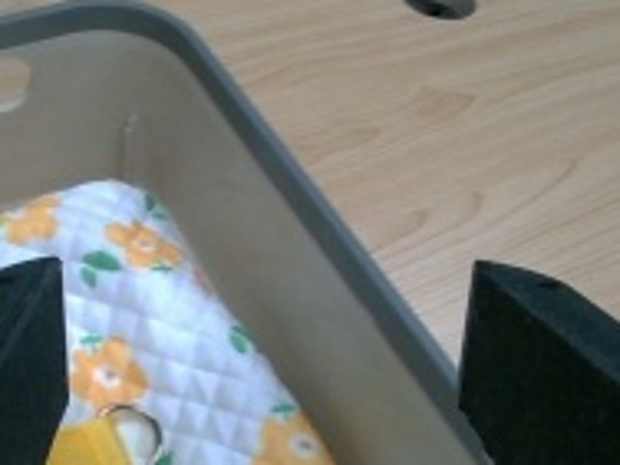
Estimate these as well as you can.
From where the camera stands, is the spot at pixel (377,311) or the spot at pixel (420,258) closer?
spot at pixel (377,311)
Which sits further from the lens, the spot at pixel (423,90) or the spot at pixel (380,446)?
spot at pixel (423,90)
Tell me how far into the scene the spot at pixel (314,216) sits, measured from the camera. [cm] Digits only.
21.6
